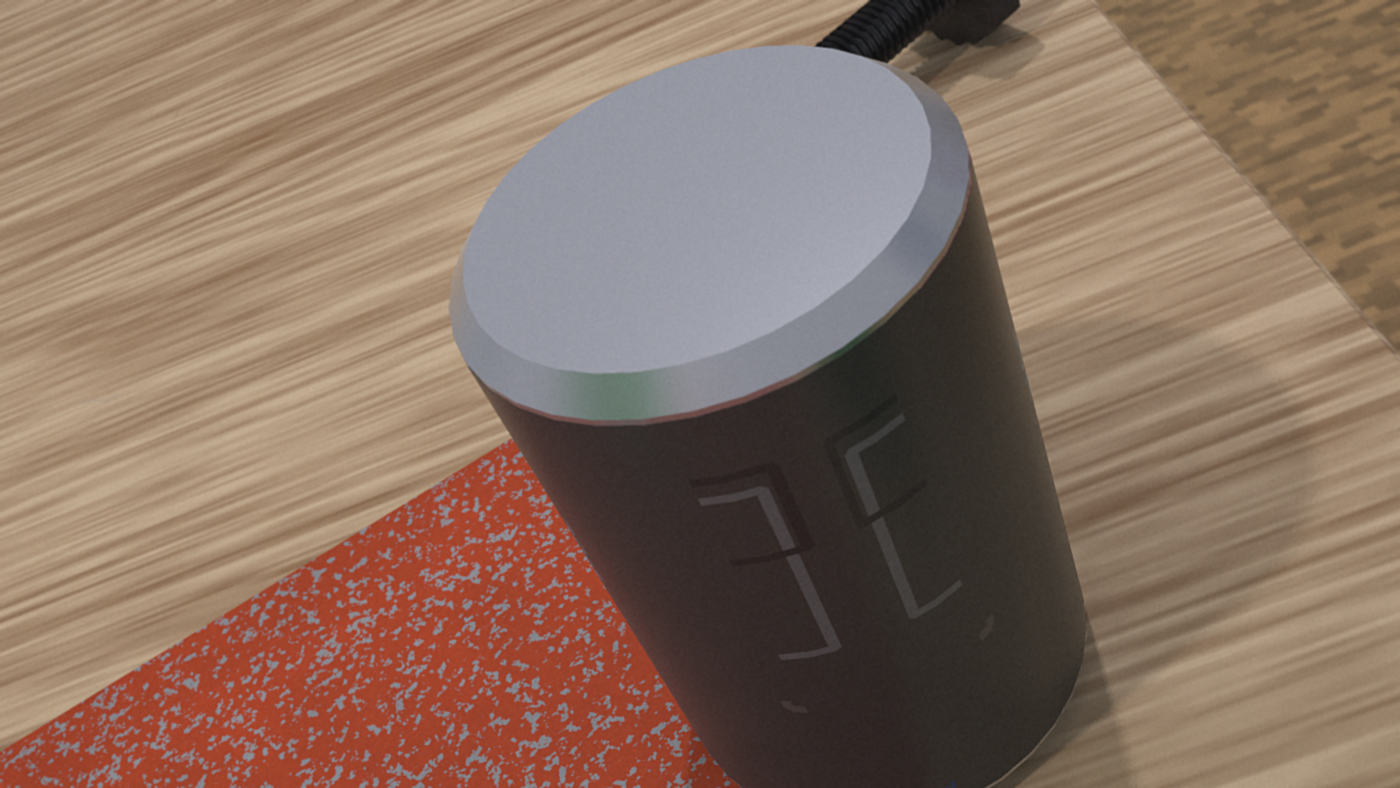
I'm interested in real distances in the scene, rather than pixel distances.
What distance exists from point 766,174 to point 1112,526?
0.384 ft

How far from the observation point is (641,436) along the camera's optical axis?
0.178m

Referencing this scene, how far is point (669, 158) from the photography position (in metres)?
0.204

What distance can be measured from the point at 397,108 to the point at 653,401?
1.077 feet

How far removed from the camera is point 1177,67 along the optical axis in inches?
54.41

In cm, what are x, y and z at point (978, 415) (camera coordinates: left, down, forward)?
(-3.7, 0.3, 19.6)

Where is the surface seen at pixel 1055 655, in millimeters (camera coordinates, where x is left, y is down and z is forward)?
(-57, 42, 236)

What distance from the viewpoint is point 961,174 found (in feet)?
0.609

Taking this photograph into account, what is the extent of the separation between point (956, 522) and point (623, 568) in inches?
1.84

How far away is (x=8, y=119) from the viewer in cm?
57.4

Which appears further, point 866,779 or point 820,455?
point 866,779

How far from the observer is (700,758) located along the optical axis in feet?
0.876

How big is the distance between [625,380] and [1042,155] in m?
0.207

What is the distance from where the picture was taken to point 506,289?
7.69 inches

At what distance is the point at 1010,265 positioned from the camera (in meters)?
0.330

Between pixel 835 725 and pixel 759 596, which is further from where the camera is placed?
pixel 835 725

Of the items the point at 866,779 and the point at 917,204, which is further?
the point at 866,779
